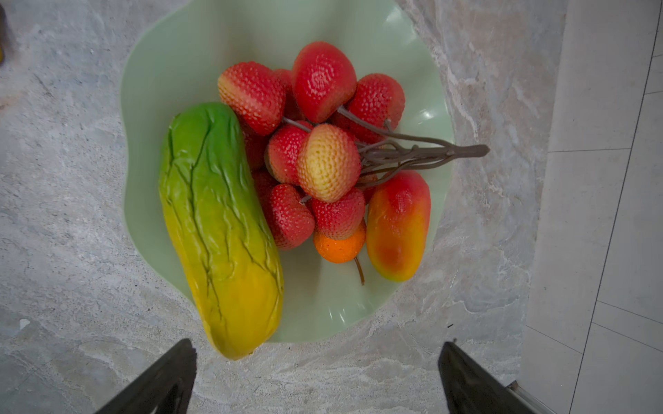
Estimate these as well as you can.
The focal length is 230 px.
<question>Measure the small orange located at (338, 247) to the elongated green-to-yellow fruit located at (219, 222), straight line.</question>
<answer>approximately 9.0 cm</answer>
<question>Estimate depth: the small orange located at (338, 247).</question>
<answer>approximately 17.0 cm</answer>
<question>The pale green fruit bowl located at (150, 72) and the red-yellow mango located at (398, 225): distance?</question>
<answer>approximately 16.1 cm</answer>
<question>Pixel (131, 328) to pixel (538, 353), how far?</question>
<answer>approximately 64.8 cm</answer>
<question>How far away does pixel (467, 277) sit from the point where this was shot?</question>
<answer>approximately 34.1 cm</answer>
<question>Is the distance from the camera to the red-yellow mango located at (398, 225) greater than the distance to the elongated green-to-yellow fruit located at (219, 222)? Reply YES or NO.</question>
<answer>YES</answer>
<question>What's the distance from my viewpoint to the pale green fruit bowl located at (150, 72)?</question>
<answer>approximately 11.4 cm</answer>
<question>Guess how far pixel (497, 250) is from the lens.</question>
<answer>approximately 35.7 cm</answer>
